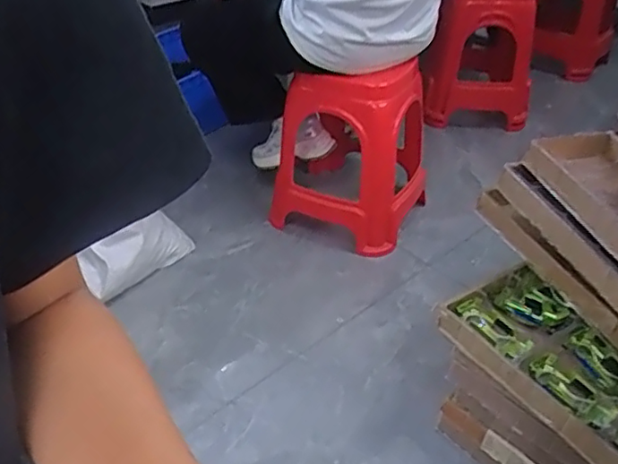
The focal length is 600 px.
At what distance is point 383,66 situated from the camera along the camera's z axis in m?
1.391

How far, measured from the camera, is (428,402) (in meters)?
1.171

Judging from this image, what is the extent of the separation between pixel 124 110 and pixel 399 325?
3.803ft

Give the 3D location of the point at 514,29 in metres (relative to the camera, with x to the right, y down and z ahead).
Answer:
(0.656, -0.648, 1.920)

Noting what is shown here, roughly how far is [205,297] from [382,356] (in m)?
0.450

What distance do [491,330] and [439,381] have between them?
0.749ft

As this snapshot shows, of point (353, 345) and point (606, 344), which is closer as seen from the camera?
point (606, 344)

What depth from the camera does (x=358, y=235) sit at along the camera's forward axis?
157.8cm

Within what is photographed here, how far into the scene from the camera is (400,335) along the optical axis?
1.322m

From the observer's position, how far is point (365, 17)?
1.255 meters

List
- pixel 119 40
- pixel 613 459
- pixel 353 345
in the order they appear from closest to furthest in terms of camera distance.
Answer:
pixel 119 40
pixel 613 459
pixel 353 345

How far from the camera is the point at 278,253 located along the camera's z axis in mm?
1573

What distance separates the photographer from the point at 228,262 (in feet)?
5.109

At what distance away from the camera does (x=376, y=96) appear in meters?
1.421

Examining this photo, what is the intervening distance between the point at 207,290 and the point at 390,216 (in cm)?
49.8

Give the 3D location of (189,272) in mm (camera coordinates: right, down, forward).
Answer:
(-303, 103, 1526)

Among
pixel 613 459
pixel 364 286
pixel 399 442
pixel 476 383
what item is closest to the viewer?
pixel 613 459

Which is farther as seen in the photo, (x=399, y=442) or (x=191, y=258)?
(x=191, y=258)

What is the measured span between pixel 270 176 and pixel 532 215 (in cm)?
85.2

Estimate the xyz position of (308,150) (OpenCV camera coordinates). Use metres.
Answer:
(-0.001, -0.218, 1.620)

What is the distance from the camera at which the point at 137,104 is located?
25.8 centimetres

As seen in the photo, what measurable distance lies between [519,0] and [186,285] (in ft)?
4.436

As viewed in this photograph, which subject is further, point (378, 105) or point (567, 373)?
point (378, 105)
